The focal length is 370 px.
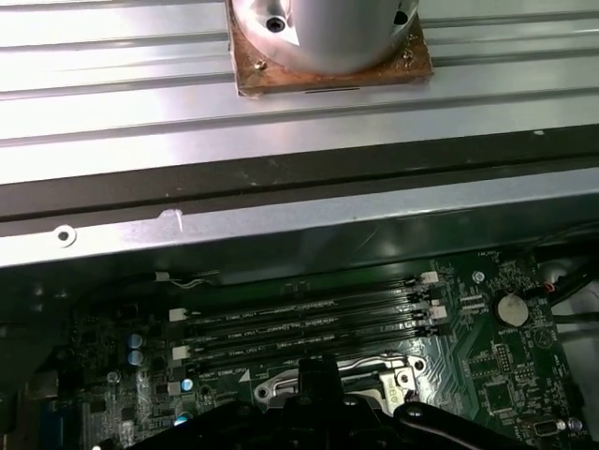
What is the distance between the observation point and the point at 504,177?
92mm

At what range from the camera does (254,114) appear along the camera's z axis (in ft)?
0.928

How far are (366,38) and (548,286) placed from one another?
20.5cm

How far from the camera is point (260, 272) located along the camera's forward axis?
0.204m

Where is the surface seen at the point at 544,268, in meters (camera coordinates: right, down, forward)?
(0.176, 0.028, 0.262)

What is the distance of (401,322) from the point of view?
22.6cm

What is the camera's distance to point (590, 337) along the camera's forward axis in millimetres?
252

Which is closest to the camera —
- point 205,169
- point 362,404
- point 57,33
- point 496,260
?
point 205,169

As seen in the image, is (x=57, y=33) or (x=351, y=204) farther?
(x=57, y=33)

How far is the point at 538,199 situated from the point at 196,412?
0.197m

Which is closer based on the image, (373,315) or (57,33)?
(373,315)

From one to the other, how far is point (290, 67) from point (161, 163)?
121 mm

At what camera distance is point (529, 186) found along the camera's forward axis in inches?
3.63

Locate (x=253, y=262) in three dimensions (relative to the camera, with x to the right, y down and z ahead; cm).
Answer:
(-2.2, 1.6, 18.1)

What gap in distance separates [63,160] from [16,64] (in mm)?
91

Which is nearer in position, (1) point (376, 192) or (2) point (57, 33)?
(1) point (376, 192)

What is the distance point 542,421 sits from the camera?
0.211 metres

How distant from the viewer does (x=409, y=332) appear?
22.5 cm

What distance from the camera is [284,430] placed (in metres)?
0.096

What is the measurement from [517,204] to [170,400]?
0.199m

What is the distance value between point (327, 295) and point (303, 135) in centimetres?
12.5

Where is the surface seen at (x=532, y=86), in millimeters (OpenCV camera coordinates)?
(198, -120, 310)

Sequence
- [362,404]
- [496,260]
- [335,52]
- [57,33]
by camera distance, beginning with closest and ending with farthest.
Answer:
1. [362,404]
2. [496,260]
3. [335,52]
4. [57,33]
